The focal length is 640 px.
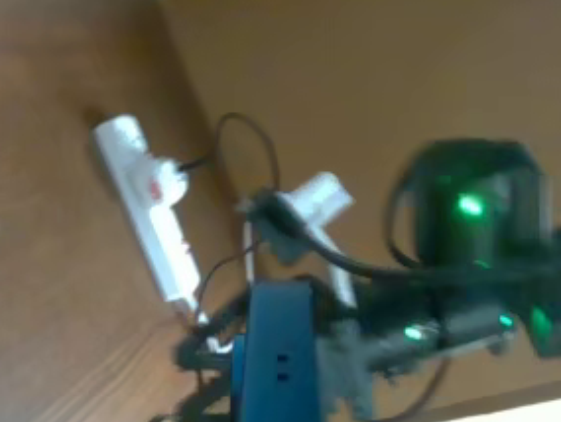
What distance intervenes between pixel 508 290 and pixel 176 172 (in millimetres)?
412

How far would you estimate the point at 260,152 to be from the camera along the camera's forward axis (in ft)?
3.500

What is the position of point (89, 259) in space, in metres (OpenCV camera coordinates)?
(-0.174, 0.044, 0.581)

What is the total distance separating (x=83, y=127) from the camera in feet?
2.158

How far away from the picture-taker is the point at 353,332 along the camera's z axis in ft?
1.096

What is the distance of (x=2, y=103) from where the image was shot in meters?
0.537

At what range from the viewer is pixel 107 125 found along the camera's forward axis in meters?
0.679

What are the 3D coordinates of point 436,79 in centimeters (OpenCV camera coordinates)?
(23.7, -19.8, 98.6)

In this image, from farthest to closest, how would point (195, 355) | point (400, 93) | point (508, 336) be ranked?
1. point (400, 93)
2. point (195, 355)
3. point (508, 336)

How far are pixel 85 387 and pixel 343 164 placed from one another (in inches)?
24.81

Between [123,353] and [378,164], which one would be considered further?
[378,164]

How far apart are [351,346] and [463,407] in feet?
2.797

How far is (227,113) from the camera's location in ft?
3.502

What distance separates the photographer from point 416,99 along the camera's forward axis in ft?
3.271

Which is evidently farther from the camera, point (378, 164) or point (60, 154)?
point (378, 164)

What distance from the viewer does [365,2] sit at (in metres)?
0.987

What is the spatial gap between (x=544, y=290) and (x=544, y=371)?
0.780 m

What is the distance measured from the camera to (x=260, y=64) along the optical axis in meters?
1.039

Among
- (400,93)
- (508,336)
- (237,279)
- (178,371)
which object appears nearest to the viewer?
(508,336)

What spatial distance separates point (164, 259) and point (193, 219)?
16.8 cm

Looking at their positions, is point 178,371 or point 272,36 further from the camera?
point 272,36

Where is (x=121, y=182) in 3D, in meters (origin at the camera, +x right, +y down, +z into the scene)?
(-0.169, -0.030, 0.682)

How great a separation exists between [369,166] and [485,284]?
2.193 ft
